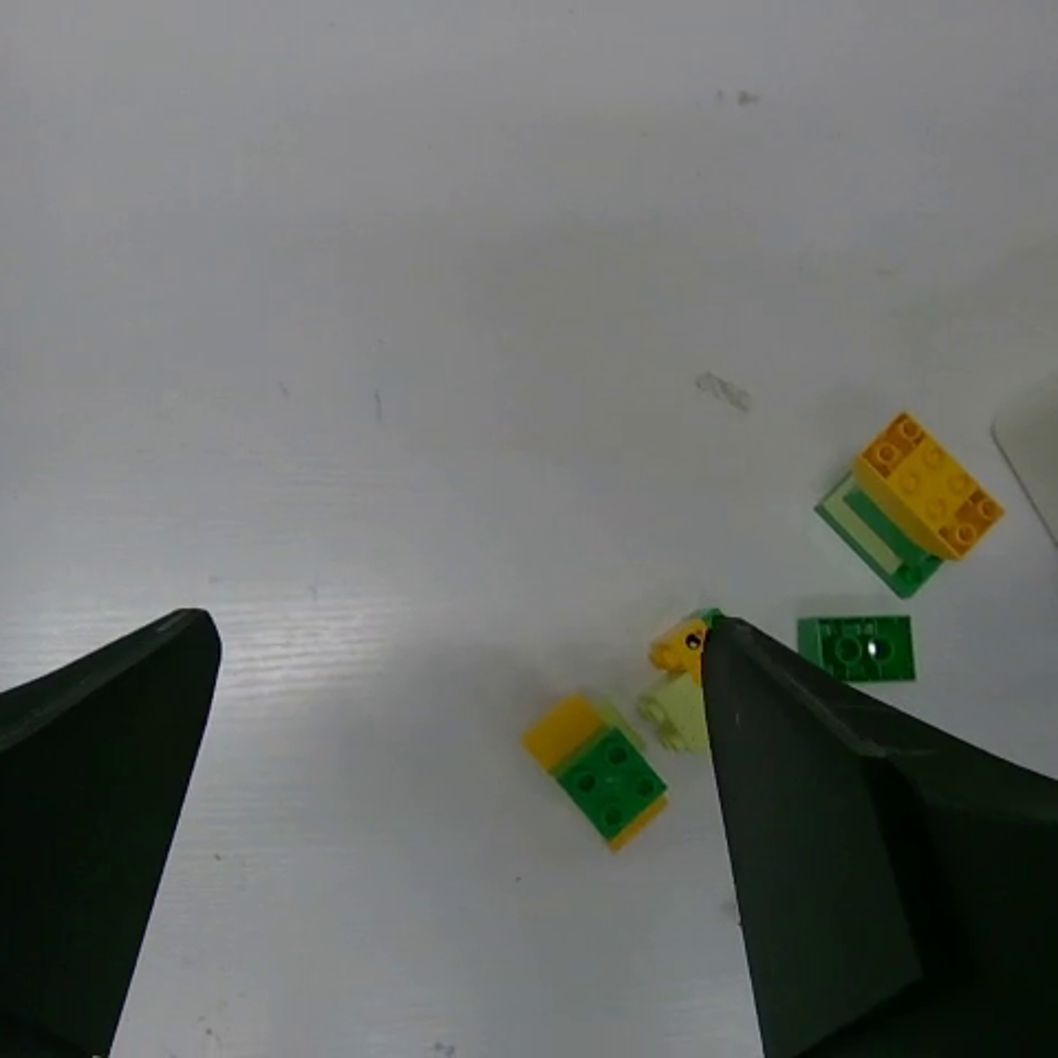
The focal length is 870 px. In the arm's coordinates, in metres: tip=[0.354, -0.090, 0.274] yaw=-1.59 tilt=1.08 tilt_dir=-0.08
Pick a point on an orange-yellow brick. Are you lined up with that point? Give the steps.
Orange-yellow brick: at (909, 474)
Going straight down, the gripper lands at: (406, 680)
Gap right in the image ≈ 0.212 m
Gap up in the image ≈ 0.087 m
Image right, in the arm's axes = (cos(yaw), sin(yaw)) = (cos(-1.59), sin(-1.59)) = (-0.019, -1.000)
Image up, in the arm's axes = (-sin(yaw), cos(yaw)) = (1.000, -0.019)
Move = gap right * image right + gap up * image up = 0.212 * (-0.019, -1.000) + 0.087 * (1.000, -0.019) = (0.083, -0.214) m
Target = tip + move = (0.354, -0.090) + (0.083, -0.214) = (0.437, -0.304) m
Distance to move = sqrt(0.083^2 + (-0.214)^2) = 0.230 m
Lined up (within 0.02 m)? 0.230 >= 0.02, so no
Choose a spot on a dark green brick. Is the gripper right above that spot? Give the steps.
Dark green brick: at (605, 776)
Going straight down, the gripper lands at: (406, 680)
Gap right in the image ≈ 0.075 m
Gap up in the image ≈ -0.039 m
Image right, in the arm's axes = (cos(yaw), sin(yaw)) = (cos(-1.59), sin(-1.59)) = (-0.019, -1.000)
Image up, in the arm's axes = (-sin(yaw), cos(yaw)) = (1.000, -0.019)
Move = gap right * image right + gap up * image up = 0.075 * (-0.019, -1.000) + (-0.039) * (1.000, -0.019) = (-0.040, -0.074) m
Target = tip + move = (0.354, -0.090) + (-0.040, -0.074) = (0.314, -0.164) m
Distance to move = sqrt((-0.040)^2 + (-0.074)^2) = 0.084 m
Lined up (within 0.02 m)? 0.084 >= 0.02, so no
